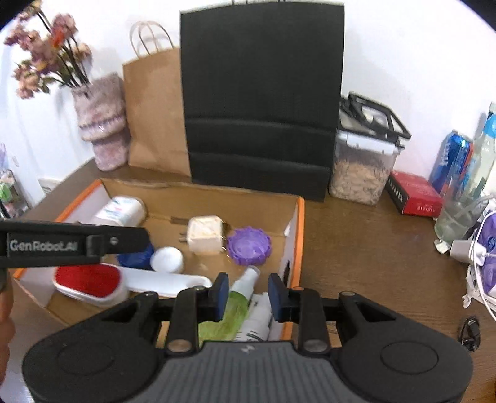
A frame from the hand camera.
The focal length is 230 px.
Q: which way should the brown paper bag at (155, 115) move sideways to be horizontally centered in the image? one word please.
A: right
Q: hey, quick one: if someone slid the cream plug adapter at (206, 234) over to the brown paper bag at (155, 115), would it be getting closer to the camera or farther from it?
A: farther
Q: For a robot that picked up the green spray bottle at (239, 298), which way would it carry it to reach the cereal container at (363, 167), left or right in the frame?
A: right
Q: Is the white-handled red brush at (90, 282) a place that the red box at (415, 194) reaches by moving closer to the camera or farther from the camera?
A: closer
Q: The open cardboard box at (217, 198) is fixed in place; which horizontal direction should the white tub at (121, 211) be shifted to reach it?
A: right
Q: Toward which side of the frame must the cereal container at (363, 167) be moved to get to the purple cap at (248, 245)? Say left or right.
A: left
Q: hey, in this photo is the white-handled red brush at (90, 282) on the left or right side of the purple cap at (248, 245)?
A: left
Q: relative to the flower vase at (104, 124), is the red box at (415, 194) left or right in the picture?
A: right
